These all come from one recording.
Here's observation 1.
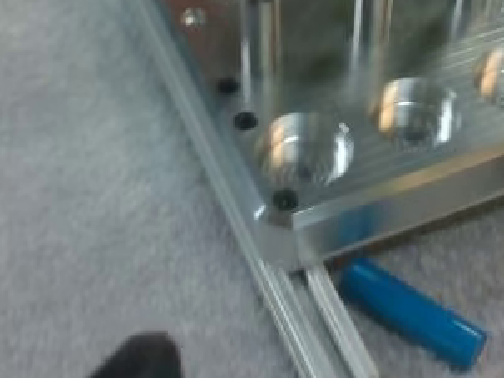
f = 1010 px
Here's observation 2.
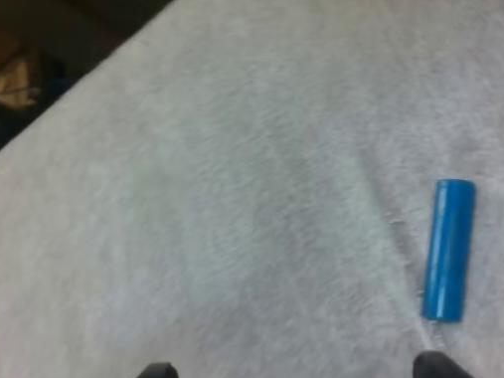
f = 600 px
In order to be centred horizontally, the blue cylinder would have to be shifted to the left.
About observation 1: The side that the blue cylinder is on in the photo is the right.
